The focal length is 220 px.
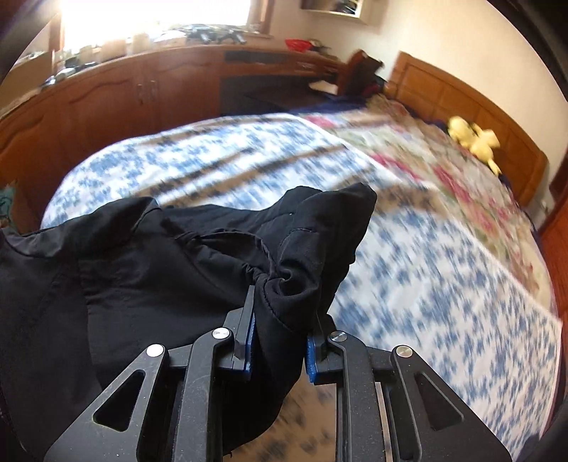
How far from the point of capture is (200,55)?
26.98 inches

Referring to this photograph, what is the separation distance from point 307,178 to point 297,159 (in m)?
0.071

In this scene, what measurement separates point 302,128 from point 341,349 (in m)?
0.664

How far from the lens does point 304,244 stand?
99 mm

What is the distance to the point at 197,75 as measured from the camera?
75.2 centimetres

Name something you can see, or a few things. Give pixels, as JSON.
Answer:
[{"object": "yellow plush toy", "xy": [476, 140]}]

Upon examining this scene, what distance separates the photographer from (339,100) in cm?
93.7

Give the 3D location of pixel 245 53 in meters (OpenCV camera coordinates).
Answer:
(-0.176, -0.958, 0.848)

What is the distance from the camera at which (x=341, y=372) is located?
6.0cm

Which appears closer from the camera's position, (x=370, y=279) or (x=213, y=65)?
(x=370, y=279)

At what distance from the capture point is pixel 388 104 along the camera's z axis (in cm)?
109.1

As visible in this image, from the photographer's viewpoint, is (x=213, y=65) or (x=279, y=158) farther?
(x=213, y=65)

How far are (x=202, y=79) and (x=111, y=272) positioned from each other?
102.6cm

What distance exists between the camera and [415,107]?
3.836 ft

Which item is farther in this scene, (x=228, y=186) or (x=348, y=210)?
(x=228, y=186)

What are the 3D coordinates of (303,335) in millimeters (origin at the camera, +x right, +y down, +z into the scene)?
(10, 40, 82)

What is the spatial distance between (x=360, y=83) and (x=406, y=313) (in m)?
1.297

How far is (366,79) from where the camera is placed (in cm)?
101.6
